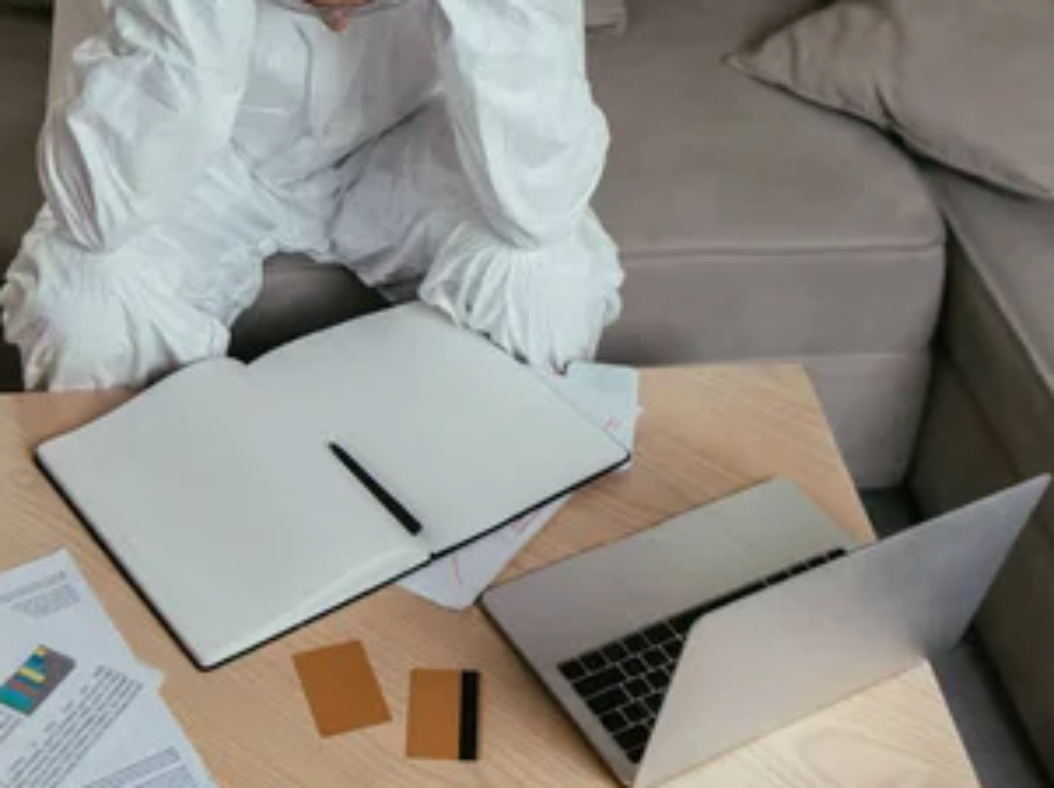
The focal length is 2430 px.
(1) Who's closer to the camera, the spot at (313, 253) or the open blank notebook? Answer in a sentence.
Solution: It looks like the open blank notebook is nearer.
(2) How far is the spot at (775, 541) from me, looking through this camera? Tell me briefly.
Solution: Looks like 1.78 m.
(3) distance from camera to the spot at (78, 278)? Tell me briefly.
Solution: 1.94 m from the camera.
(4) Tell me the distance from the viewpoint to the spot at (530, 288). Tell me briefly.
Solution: Depth: 1.97 m.
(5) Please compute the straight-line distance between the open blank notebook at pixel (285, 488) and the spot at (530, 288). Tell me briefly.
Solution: Just about 0.30 m.
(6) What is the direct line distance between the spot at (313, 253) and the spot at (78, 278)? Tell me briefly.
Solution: Close to 0.27 m.
